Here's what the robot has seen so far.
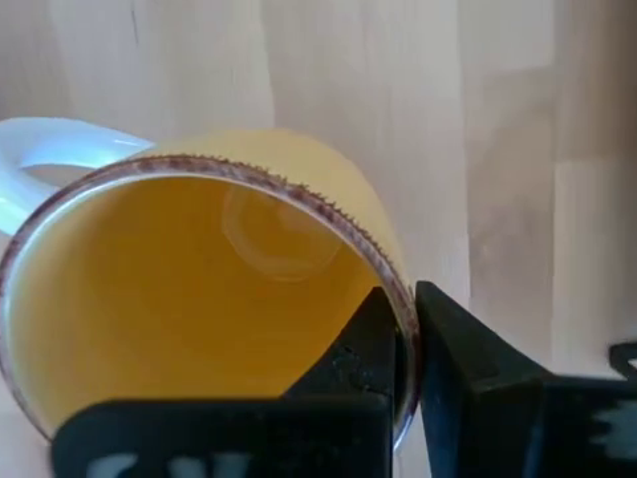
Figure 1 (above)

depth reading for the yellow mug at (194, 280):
14.4 cm
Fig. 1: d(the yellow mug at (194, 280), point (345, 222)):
8.3 cm
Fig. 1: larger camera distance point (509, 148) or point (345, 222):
point (509, 148)
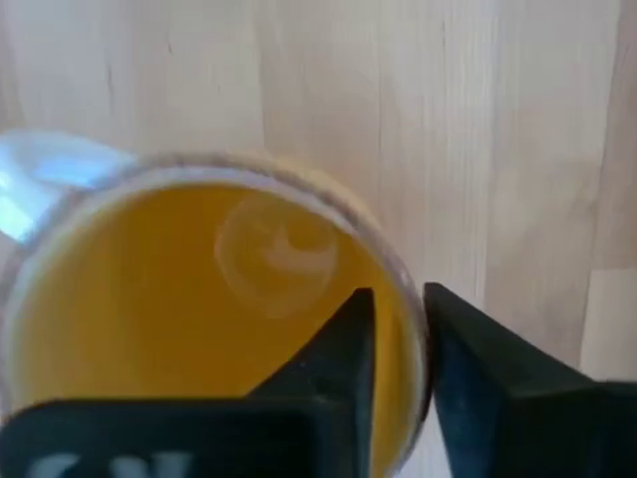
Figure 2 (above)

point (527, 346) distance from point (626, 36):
15.7 cm
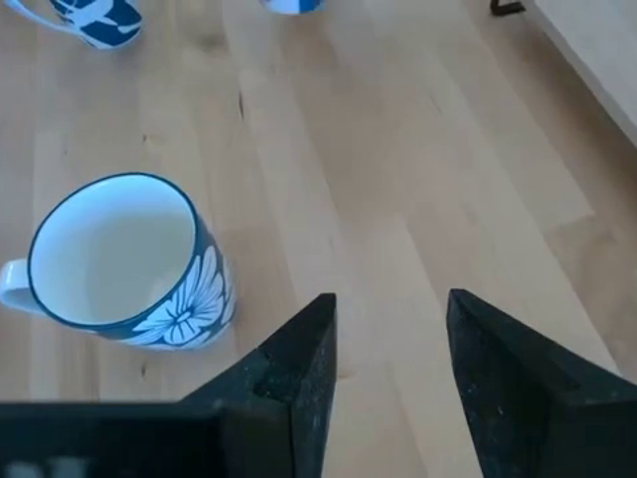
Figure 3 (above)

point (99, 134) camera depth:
39.6 cm
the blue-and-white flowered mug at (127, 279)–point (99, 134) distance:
23.1 cm
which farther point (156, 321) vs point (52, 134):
point (52, 134)
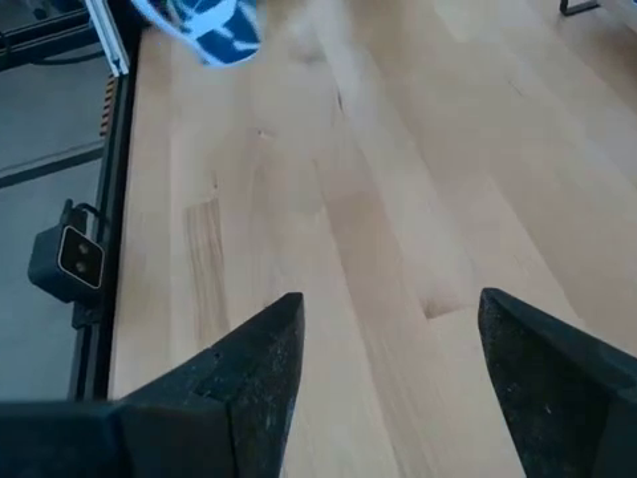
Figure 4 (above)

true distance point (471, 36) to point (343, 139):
19.8 cm
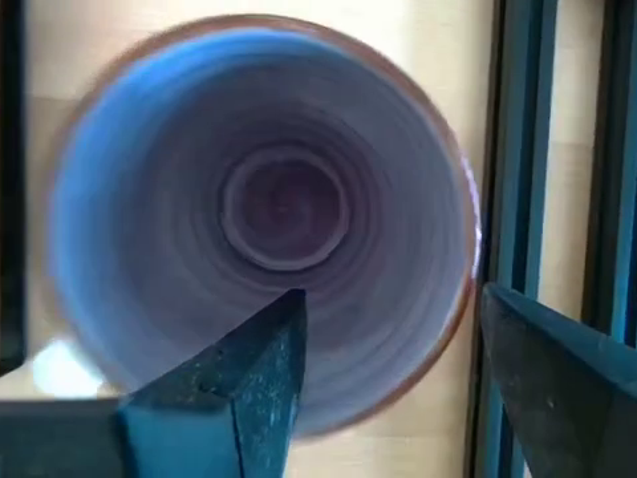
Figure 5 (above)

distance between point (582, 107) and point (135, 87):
19.0 cm
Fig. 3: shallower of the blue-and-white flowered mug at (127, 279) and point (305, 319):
point (305, 319)
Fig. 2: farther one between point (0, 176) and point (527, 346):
point (0, 176)
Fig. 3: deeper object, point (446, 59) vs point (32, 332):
point (446, 59)
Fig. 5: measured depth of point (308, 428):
9.3 cm
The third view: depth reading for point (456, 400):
26.8 cm
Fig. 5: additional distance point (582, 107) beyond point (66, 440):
15.2 cm
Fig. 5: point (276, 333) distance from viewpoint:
7.9 cm
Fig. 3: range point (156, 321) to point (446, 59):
33.6 cm
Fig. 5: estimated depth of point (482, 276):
19.1 cm
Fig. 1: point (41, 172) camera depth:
21.4 cm
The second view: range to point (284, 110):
17.3 cm
